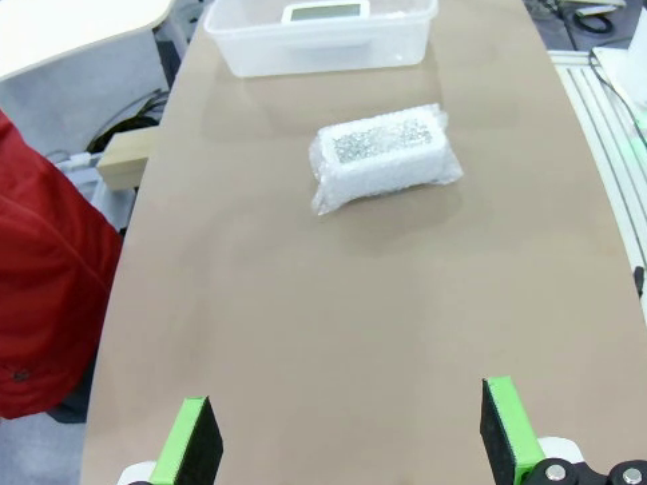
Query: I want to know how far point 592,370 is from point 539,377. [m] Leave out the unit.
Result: 0.058
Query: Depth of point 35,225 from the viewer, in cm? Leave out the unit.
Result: 55.3
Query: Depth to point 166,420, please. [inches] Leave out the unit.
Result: 17.8
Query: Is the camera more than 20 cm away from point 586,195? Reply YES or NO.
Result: YES
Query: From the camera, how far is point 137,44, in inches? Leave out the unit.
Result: 98.4
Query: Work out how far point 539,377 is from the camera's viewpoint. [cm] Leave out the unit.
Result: 42.1
